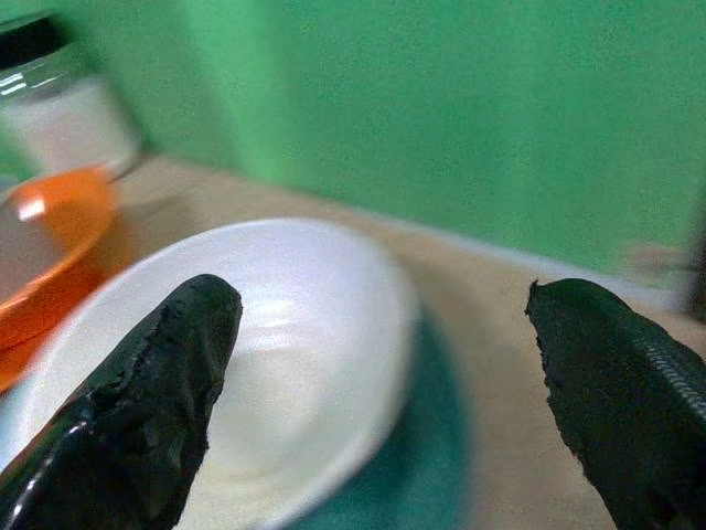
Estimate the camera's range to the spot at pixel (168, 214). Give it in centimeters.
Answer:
About 39.8 cm.
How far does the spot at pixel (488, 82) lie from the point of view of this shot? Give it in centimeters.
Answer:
Around 21.6 cm.
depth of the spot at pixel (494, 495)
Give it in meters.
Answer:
Close to 0.171 m.
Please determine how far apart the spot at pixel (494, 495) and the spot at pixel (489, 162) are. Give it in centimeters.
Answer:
Approximately 16.2 cm.
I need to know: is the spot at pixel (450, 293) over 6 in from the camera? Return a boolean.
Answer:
true
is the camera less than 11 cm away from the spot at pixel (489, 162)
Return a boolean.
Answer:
false
